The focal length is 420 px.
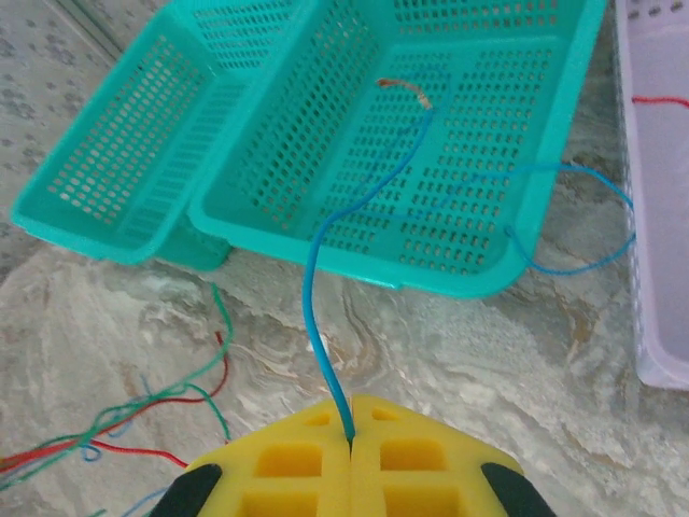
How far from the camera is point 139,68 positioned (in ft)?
1.744

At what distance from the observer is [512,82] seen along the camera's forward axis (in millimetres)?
399

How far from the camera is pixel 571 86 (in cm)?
25.1

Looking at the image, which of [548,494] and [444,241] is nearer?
[548,494]

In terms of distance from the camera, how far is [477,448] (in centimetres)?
6.8

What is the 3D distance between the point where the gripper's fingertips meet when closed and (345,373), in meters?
0.250

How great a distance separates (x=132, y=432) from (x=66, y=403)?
10.9 centimetres

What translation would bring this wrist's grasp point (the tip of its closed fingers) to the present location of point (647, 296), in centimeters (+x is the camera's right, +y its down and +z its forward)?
(14.9, -1.7, 11.4)

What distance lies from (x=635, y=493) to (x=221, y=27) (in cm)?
61.9

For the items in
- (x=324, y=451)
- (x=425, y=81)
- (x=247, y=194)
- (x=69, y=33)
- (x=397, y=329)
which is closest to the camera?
(x=324, y=451)

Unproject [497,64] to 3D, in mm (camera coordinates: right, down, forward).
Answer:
(153, -197, 421)

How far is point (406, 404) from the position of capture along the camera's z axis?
1.011ft

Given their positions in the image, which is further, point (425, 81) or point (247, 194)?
point (425, 81)

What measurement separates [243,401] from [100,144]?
0.369 metres

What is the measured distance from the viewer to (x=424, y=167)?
1.294ft

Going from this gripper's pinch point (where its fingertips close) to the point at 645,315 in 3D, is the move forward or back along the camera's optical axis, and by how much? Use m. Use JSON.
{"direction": "forward", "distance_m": 0.111}

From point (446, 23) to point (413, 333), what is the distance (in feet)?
1.104

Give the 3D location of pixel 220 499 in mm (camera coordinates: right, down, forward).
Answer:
(-17, 32, 56)

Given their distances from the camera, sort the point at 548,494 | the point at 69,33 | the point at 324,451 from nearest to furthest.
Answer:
the point at 324,451 < the point at 548,494 < the point at 69,33

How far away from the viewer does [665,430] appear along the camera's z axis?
24.5 cm

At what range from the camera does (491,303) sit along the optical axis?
31.8 cm

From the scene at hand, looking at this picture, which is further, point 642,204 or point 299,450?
point 642,204

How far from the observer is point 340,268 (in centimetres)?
25.6

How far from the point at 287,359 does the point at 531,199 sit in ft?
0.769

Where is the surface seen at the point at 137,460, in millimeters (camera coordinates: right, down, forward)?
(-188, 181, 374)

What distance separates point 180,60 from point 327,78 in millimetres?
267

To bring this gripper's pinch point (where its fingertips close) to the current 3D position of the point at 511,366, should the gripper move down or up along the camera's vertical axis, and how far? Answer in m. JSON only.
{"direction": "down", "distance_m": 0.040}
